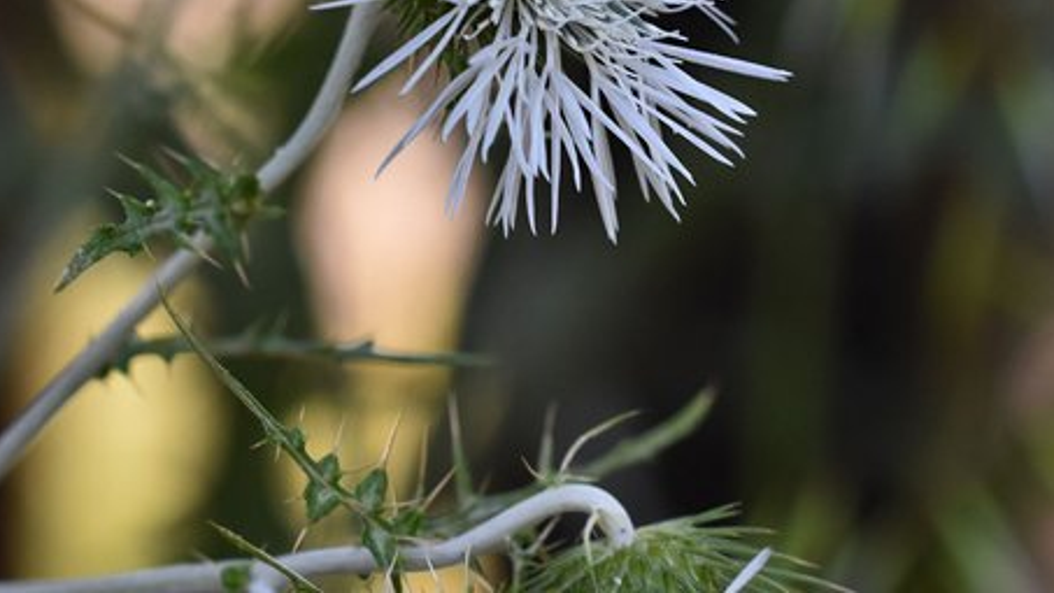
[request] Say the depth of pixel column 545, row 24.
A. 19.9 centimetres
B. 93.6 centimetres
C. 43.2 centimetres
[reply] A
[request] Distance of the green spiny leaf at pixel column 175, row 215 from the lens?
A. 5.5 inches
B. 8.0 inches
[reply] B
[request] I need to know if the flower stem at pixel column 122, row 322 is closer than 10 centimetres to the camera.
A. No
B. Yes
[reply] A
